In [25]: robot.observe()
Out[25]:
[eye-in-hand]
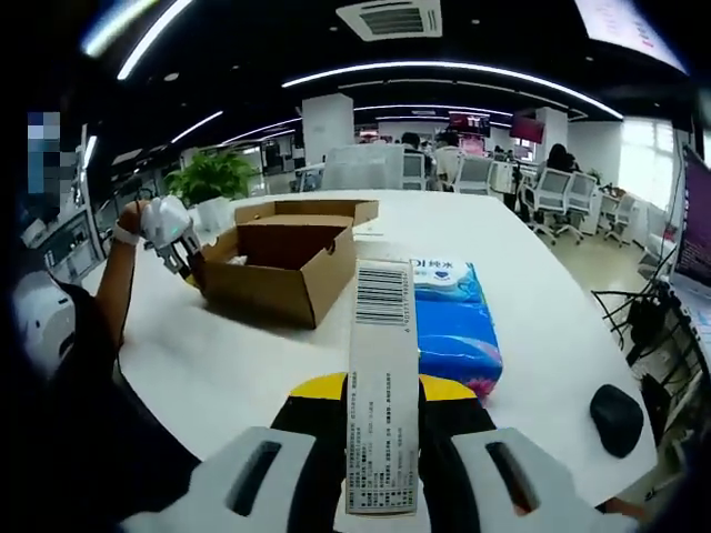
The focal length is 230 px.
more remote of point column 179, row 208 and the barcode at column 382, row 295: point column 179, row 208
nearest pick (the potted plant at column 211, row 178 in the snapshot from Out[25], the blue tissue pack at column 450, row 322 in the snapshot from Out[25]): blue tissue pack
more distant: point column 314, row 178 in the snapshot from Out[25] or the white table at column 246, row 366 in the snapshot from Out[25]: point column 314, row 178 in the snapshot from Out[25]
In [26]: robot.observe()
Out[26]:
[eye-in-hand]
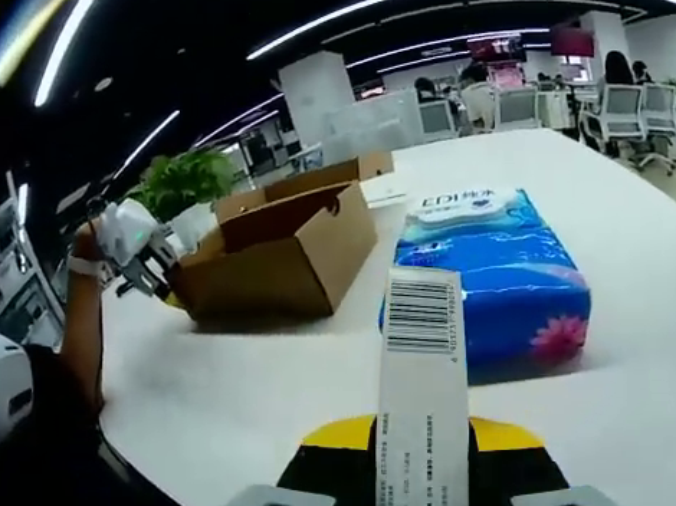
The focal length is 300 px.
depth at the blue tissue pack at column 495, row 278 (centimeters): 17
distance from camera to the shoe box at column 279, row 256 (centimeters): 29
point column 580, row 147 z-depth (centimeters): 53
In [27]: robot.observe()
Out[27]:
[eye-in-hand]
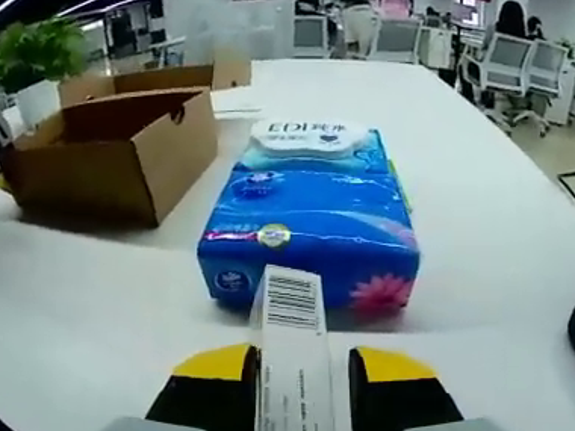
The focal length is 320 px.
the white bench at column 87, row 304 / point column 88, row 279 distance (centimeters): 3
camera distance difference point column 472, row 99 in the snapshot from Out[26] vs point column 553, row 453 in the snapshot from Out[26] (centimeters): 221
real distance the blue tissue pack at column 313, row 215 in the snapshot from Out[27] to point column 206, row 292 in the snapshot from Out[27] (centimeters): 10
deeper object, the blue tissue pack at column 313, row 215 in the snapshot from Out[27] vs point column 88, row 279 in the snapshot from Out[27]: point column 88, row 279 in the snapshot from Out[27]
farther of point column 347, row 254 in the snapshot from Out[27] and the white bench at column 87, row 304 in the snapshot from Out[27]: white bench at column 87, row 304 in the snapshot from Out[27]
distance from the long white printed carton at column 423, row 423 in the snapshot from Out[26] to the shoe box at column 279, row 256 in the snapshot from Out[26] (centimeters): 23
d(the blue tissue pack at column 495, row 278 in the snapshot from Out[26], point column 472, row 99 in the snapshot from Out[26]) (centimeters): 280
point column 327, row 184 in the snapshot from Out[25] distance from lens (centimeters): 125
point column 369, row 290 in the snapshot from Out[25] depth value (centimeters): 10
